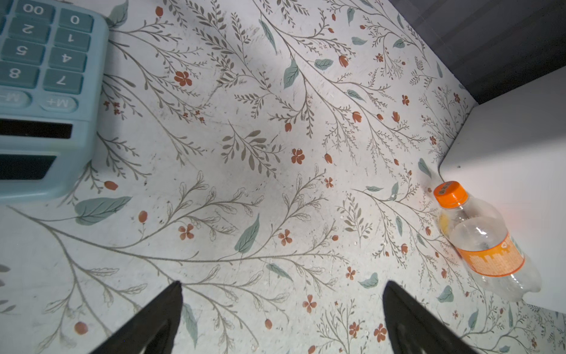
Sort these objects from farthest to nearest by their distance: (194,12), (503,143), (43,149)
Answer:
(503,143), (194,12), (43,149)

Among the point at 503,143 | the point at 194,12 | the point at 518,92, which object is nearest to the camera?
the point at 194,12

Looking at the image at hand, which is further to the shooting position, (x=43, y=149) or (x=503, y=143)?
(x=503, y=143)

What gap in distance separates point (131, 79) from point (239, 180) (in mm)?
118

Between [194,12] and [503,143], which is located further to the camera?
[503,143]

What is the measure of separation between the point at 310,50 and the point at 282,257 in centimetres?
22.9

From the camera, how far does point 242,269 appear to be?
17.4 cm

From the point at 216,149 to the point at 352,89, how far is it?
0.635 ft

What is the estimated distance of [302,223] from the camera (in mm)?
204

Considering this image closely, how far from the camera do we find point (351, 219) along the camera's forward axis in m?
0.228

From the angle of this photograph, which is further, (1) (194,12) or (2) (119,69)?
(1) (194,12)

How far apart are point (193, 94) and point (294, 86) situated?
0.358 ft

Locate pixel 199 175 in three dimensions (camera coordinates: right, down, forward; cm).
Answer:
(-7.2, -0.1, 17.4)

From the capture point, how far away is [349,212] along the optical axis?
0.752 ft

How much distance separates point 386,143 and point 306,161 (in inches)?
5.11

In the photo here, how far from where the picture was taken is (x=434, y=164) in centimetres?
30.8

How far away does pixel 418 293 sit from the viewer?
24.7 centimetres

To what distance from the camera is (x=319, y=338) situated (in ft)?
0.620

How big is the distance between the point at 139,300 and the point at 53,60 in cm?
16.2

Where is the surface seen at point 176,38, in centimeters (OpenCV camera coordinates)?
(-9.9, -12.1, 18.9)

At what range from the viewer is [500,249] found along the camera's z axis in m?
0.237

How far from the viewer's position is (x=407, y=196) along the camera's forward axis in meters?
0.271

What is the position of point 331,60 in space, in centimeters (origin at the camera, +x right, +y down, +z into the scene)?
(6.3, -14.0, 26.3)
